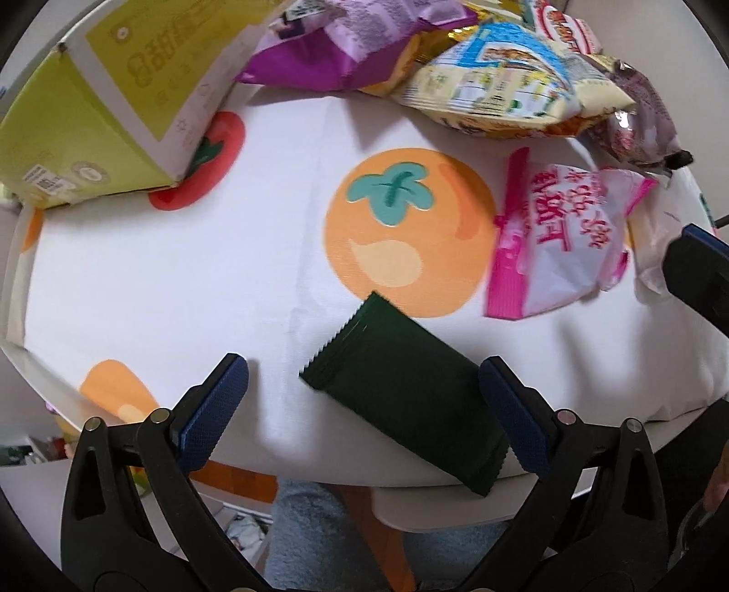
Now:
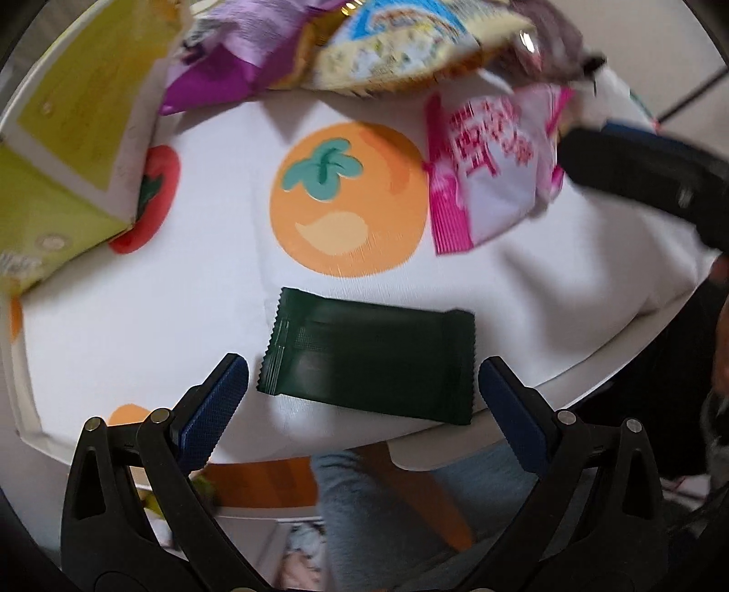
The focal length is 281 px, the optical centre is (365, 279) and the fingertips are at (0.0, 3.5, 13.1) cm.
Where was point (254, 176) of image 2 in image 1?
[318, 175]
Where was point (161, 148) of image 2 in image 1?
[230, 115]
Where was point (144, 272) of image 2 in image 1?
[175, 232]
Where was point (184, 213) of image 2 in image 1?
[234, 189]
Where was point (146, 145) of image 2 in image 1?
[215, 107]
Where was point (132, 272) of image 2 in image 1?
[163, 230]
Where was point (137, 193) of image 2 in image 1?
[192, 153]
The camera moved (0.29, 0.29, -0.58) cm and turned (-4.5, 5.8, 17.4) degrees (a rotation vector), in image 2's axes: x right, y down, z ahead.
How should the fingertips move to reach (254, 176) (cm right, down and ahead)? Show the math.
Match in image 1: (318, 175)
Lens distortion: too large to triangulate
Depth by eye ~ 13.5 cm
Right of the camera ~ -6.0 cm
Down from the camera ~ -5.6 cm
From the fingertips = (right, down, depth) - fingertips = (-6.0, -5.6, 13.5) - (0.0, 3.5, 13.1) = (-6.0, -9.1, 0.4) cm
Would the fingertips close on that exact spot? no
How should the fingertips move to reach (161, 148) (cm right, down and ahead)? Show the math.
Match in image 1: (230, 115)
Lens distortion: too large to triangulate
Depth by eye ~ 14.0 cm
Right of the camera ~ -14.1 cm
Down from the camera ~ -9.1 cm
From the fingertips = (right, down, depth) - fingertips = (-14.1, -9.1, 14.0) - (0.0, 3.5, 13.1) = (-14.1, -12.6, 0.9) cm
Would the fingertips close on that exact spot? no
